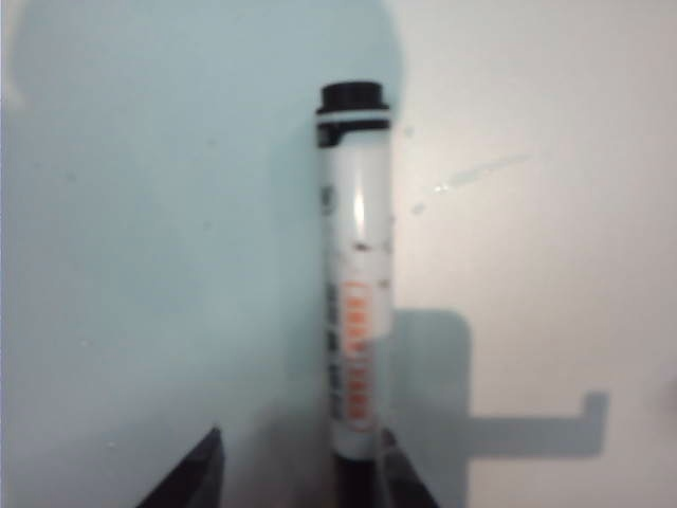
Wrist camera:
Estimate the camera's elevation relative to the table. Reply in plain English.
The lens's height over the table is 11.4 centimeters.
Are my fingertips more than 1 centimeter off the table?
yes
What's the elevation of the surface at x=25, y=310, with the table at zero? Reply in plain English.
The surface at x=25, y=310 is 0.0 centimeters above the table.
